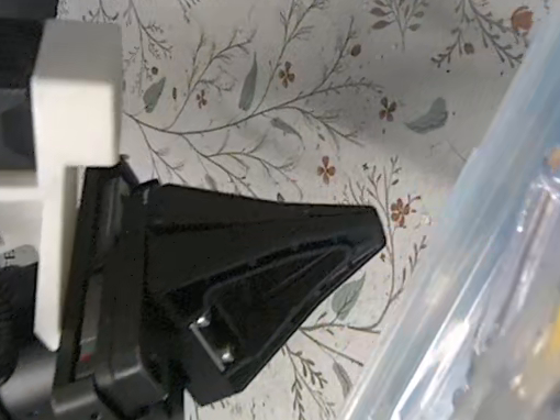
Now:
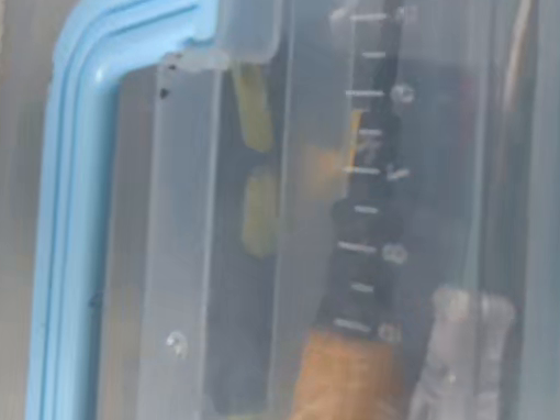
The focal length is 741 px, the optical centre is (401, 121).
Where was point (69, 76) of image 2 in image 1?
moved
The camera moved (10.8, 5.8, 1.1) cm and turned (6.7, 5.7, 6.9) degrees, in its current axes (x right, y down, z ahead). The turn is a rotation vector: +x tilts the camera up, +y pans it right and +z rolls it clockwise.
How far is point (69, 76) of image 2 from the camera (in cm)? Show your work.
Same point in image 1: it moved, so can't triangulate
Depth ≈ 14.7 cm
